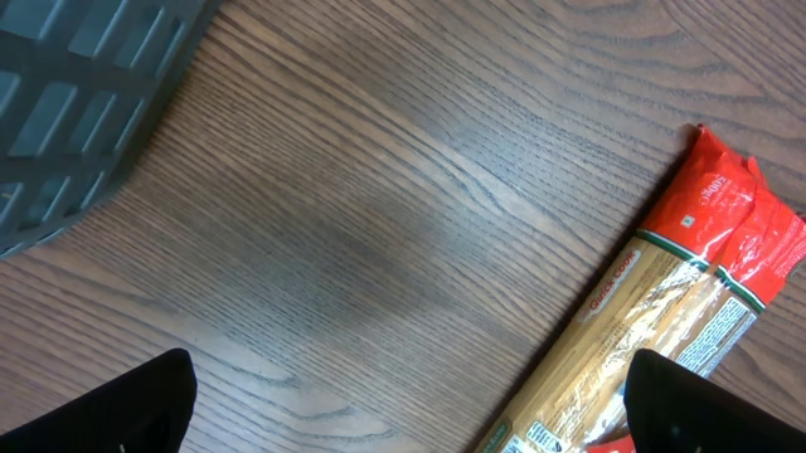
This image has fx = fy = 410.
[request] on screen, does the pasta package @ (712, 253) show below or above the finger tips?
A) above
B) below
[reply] A
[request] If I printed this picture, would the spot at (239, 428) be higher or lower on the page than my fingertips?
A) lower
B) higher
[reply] A
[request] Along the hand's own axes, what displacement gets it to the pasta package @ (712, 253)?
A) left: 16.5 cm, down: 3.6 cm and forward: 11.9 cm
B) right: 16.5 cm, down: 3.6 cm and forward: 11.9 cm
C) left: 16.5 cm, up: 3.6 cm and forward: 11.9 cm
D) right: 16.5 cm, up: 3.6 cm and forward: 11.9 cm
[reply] B
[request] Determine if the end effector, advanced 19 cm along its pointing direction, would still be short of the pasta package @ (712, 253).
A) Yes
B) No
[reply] B
